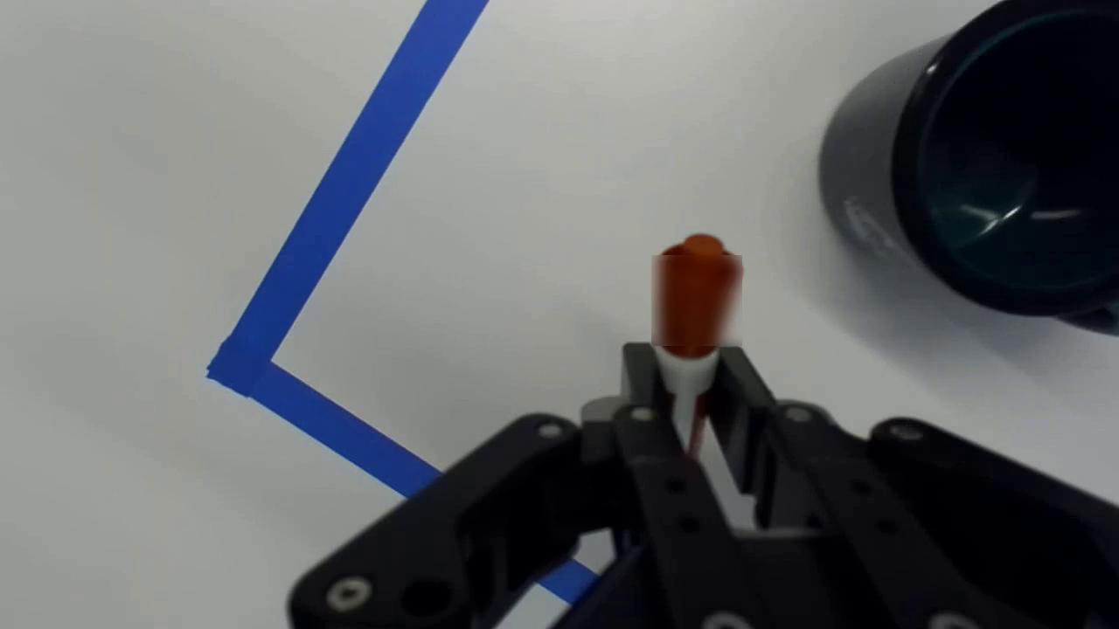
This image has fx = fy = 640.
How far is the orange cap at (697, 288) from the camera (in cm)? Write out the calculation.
Actual size ≈ 3.0 cm
Opposite edges: (694, 356), (701, 234)
Size in pixels = √((701 − 694)² + (356 − 234)²) = 122 px
Depth = focal length × actual size ÷ size in pixels = 640 × 3.0 ÷ 122 = 15.7 cm
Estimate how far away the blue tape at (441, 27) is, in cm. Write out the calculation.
Actual size ≈ 2.3 cm
Opposite edges: (324, 174), (367, 199)
Size in pixels = √((367 − 324)² + (199 − 174)²) = 50 px
Depth = focal length × actual size ÷ size in pixels = 640 × 2.3 ÷ 50 = 29.4 cm
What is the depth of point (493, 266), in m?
0.306
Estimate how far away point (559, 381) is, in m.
0.315
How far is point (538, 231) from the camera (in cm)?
30.1
